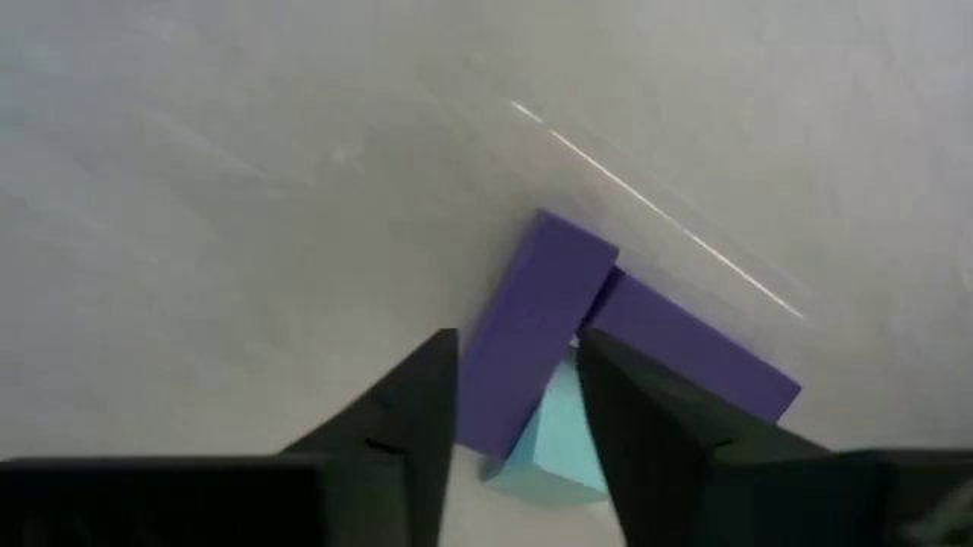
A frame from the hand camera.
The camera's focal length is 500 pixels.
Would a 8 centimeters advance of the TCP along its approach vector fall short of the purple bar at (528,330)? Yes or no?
no

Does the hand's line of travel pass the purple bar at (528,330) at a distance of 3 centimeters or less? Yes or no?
yes

